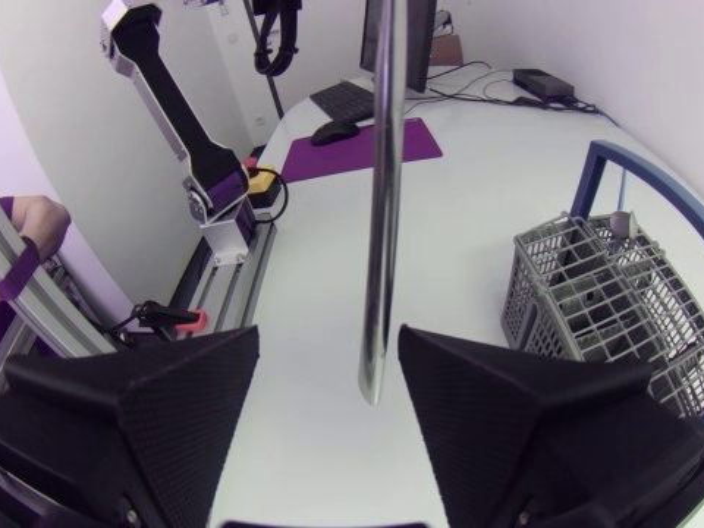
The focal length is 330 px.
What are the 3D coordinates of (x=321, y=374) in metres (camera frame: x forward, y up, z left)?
(0.342, -0.119, 0.031)

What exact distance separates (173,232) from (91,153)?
68.1 centimetres

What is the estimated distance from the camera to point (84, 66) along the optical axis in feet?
2.956

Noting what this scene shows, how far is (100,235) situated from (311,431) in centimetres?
133.0

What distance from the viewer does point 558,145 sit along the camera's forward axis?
0.598 meters

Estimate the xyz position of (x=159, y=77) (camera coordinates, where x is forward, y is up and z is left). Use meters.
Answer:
(0.360, 0.264, 0.271)

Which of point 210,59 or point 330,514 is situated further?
point 210,59

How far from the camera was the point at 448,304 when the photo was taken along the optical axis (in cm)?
37.8

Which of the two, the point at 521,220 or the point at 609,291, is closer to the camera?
the point at 609,291

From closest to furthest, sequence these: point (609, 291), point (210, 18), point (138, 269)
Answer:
1. point (609, 291)
2. point (138, 269)
3. point (210, 18)

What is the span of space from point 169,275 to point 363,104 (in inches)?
51.94

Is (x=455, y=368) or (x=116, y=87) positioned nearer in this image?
(x=455, y=368)

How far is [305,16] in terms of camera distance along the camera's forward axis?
200.3 centimetres

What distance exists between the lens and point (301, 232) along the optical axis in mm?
537

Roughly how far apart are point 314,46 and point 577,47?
6.774 feet

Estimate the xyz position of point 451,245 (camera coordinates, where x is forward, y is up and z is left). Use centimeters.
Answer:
(44.9, 2.4, -13.7)

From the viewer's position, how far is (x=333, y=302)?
41.4cm

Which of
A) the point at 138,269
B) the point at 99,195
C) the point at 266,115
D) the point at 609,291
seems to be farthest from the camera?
the point at 266,115

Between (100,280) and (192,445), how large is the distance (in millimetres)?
1514

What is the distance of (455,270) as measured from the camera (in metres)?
0.413

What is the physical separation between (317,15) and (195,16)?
947 millimetres

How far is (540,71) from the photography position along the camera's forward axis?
2.943 ft

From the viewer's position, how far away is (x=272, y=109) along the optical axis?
8.602 feet
